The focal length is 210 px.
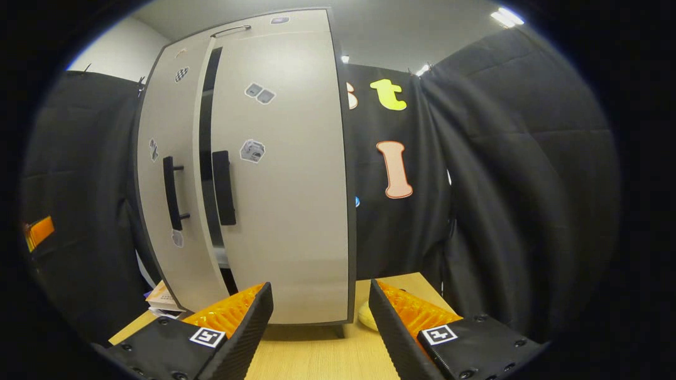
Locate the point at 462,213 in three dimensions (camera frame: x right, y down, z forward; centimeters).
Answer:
(62.5, 12.0, 85.5)

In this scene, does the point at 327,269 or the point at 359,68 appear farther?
the point at 359,68

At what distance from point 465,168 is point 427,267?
63.2 centimetres

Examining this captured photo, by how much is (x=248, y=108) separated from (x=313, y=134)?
0.13m

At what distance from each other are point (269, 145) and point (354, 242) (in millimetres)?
261

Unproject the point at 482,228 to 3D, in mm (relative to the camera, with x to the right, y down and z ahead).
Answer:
(639, 175, 694)

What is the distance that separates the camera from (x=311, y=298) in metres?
0.38

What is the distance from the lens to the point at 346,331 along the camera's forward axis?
482 millimetres

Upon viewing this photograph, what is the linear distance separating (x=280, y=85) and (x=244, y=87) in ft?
0.21

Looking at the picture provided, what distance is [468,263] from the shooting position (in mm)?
782

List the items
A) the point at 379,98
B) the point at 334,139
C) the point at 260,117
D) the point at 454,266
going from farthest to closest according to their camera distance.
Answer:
1. the point at 379,98
2. the point at 454,266
3. the point at 334,139
4. the point at 260,117

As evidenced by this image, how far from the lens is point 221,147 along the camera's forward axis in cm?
28.8

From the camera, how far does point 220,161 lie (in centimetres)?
26.3

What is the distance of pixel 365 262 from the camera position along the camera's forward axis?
0.90m

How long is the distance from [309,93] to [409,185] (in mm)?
780

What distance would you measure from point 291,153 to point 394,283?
79.8cm

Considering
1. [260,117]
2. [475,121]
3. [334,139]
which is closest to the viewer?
[260,117]

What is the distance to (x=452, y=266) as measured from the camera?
86.8 centimetres

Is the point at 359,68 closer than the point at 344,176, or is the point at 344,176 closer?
the point at 344,176

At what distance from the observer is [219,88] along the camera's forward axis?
0.893 ft

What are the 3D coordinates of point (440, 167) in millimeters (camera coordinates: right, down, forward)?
(551, -143, 976)

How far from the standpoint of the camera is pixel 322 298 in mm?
383
